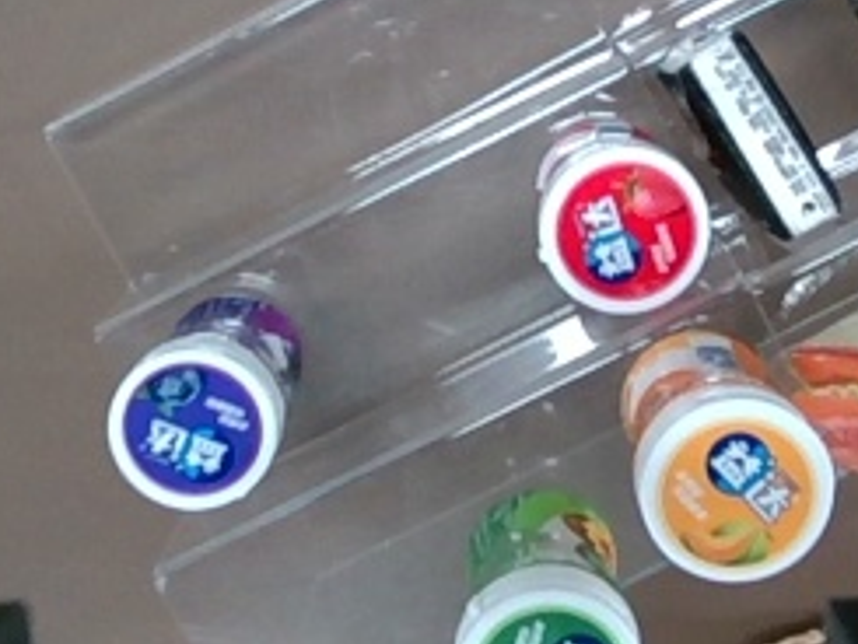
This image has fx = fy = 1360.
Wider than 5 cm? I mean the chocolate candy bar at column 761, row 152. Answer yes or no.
No
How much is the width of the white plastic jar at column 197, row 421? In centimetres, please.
5.2 cm
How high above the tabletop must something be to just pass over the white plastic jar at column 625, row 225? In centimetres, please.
16.8 cm
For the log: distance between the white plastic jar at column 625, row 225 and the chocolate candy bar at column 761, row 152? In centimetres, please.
5.9 cm
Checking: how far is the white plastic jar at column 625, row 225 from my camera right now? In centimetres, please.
43.1 cm
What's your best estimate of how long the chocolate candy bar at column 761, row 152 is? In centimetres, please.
7.5 cm
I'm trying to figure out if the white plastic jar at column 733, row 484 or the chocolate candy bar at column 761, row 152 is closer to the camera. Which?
The white plastic jar
